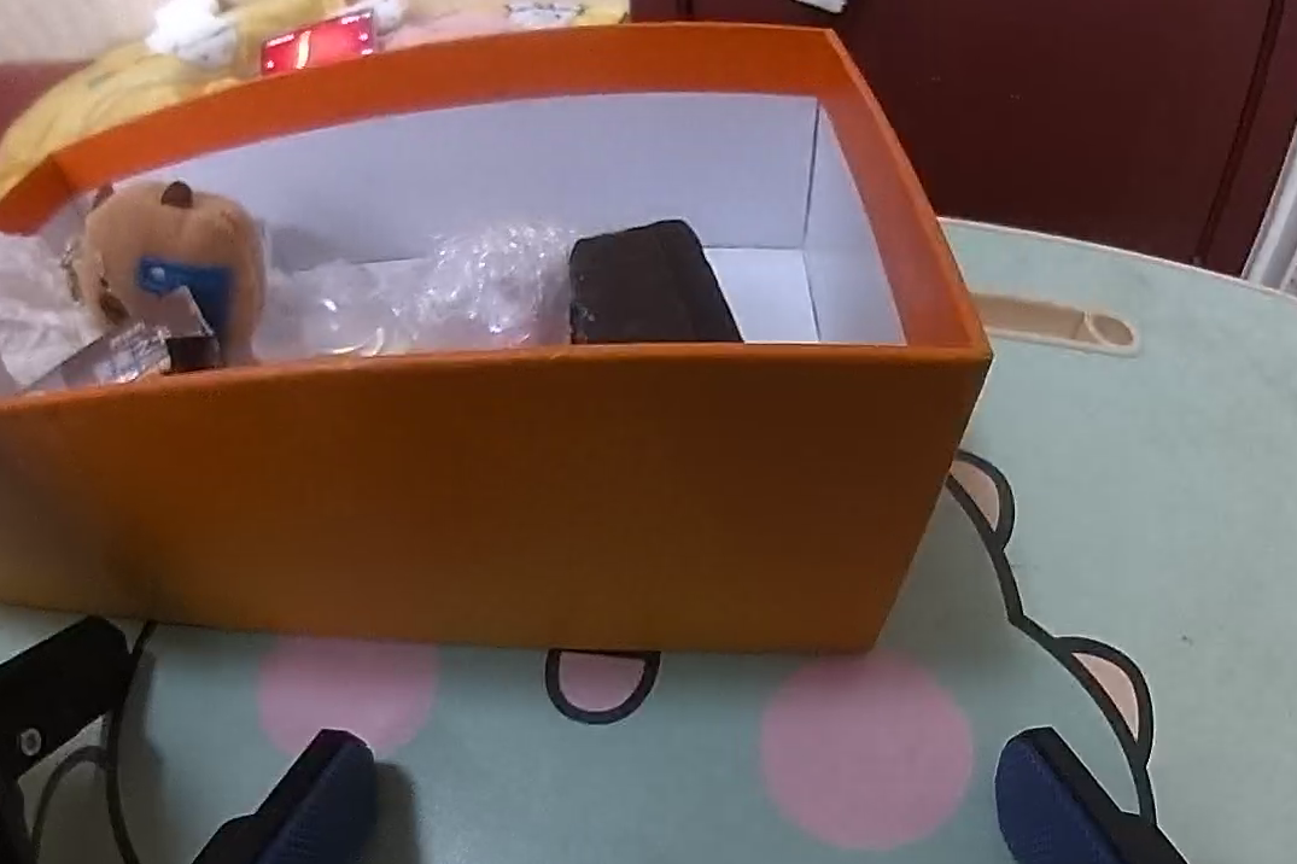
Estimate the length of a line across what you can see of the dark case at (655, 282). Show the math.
True size ≈ 2.5 cm
Edge pixels: (569, 286), (716, 280)
Size in pixels = √((716 − 569)² + (286 − 280)²) = 147 px
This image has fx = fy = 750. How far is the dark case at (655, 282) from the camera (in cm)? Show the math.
Depth = focal length × true size / size in pixels = 750 × 2.5 / 147 = 12.8 cm
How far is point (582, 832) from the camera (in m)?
0.104
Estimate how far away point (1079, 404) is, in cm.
16.2
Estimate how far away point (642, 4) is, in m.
0.709
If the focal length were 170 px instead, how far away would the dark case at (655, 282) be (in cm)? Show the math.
Depth = focal length × true size / size in pixels = 170 × 2.5 / 147 = 2.9 cm
